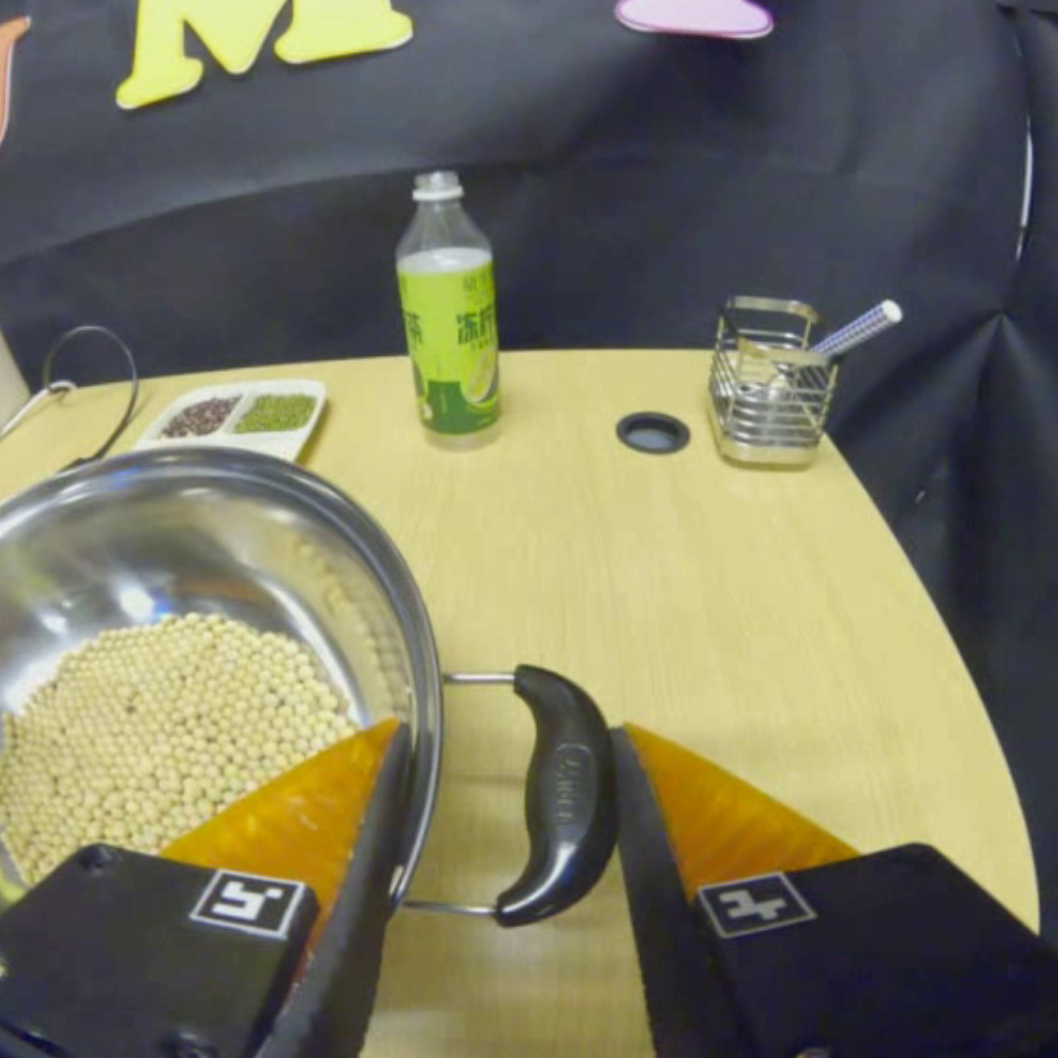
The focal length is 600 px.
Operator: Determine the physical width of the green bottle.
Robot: 6 centimetres
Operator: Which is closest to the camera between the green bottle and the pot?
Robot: The pot
